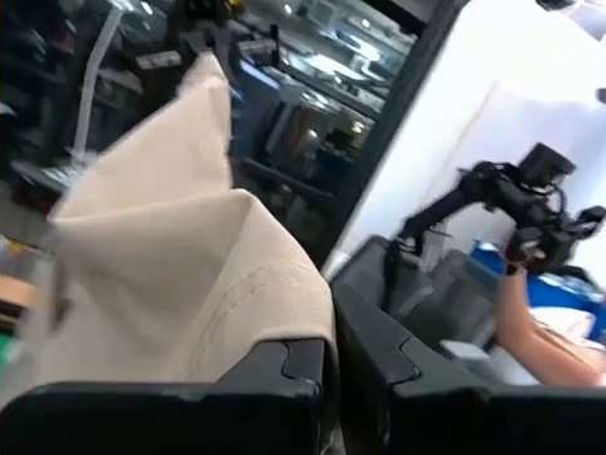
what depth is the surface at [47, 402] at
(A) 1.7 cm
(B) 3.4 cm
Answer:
(B) 3.4 cm
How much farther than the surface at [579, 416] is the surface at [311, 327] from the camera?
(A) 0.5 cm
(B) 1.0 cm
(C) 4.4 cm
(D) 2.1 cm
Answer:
(C) 4.4 cm
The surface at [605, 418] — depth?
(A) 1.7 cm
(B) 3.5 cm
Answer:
(B) 3.5 cm
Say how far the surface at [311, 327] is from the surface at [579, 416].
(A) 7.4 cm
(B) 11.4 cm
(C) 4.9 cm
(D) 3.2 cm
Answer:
(C) 4.9 cm
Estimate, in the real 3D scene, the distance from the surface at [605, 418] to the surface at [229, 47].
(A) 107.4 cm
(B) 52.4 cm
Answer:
(B) 52.4 cm
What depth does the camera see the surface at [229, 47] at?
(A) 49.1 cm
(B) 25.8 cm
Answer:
(A) 49.1 cm
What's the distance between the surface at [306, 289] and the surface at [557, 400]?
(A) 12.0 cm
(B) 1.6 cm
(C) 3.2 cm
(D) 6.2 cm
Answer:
(D) 6.2 cm
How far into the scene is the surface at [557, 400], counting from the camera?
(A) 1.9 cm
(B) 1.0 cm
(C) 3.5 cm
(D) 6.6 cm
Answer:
(C) 3.5 cm
